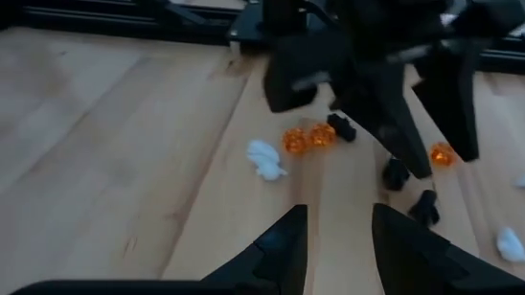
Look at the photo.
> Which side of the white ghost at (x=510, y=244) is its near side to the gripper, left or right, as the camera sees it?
left
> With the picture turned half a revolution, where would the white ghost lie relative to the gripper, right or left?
left
